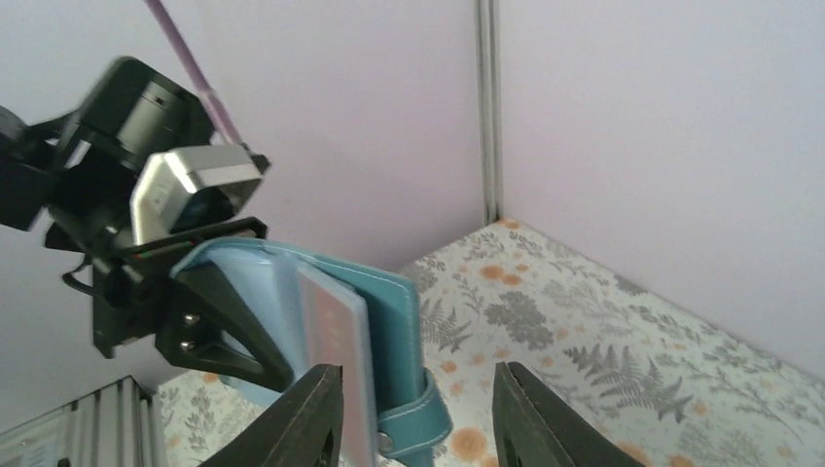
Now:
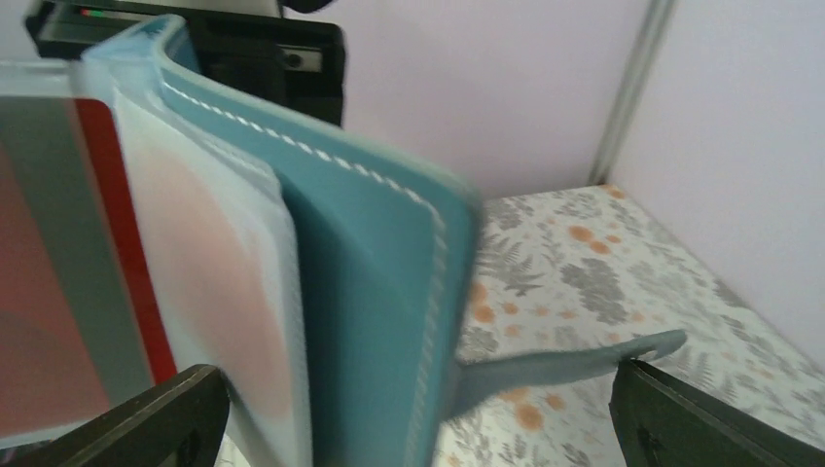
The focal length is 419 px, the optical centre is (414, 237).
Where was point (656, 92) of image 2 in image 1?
[511, 133]
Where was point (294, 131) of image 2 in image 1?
moved
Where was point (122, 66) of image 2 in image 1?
moved
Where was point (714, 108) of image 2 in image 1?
[558, 136]
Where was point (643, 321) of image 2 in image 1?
[568, 335]
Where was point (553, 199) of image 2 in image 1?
[459, 248]
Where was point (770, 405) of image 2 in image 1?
[690, 374]
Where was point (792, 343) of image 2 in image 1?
[689, 311]
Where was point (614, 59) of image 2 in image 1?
[467, 116]
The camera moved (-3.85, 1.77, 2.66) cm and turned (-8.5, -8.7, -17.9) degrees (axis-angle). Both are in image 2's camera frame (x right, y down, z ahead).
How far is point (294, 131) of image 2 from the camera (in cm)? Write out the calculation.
Same point in image 1: it moved, so can't triangulate
Estimated depth ~ 6.1 cm
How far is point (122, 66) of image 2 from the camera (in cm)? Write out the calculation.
Same point in image 1: it moved, so can't triangulate
Estimated depth ~ 7.9 cm
